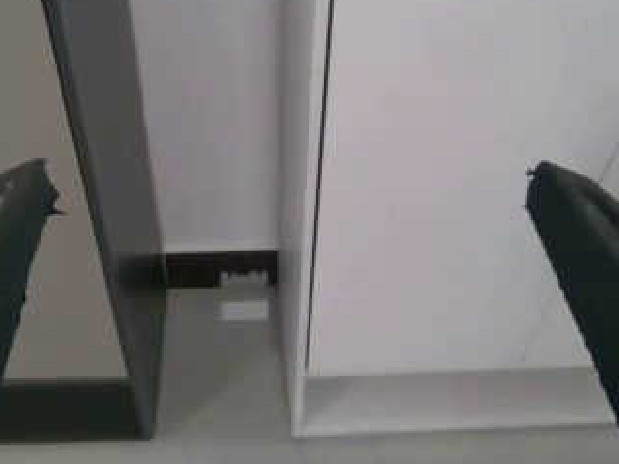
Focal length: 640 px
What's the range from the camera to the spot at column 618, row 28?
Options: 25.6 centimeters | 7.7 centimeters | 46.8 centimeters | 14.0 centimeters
46.8 centimeters

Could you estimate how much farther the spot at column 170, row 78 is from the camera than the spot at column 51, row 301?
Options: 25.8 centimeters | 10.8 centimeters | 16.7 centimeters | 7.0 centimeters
16.7 centimeters

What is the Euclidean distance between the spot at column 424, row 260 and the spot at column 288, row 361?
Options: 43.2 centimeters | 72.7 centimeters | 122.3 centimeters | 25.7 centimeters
25.7 centimeters

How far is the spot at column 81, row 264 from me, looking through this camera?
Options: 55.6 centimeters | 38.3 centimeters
55.6 centimeters

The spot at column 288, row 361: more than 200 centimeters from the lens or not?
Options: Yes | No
No

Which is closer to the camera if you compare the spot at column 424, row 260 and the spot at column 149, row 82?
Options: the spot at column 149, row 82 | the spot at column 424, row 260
the spot at column 424, row 260

